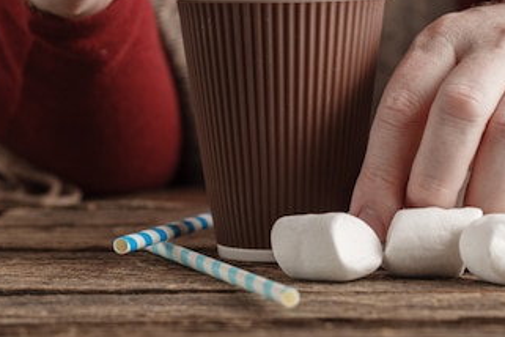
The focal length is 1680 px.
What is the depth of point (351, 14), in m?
0.659
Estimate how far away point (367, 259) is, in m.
0.624
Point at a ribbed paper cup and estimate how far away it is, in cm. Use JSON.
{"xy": [280, 98], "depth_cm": 65.9}
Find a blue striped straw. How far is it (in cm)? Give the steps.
Pixel: (228, 273)
Edges: (151, 244), (299, 301)
Size in the image = √((299 − 151)² + (301 − 244)²) = 159 px
Real size ≈ 5.8 cm
Distance = focal length × real size / size in the image = 1680 × 5.8 / 159 = 61.3 cm
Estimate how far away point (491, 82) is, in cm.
64.9
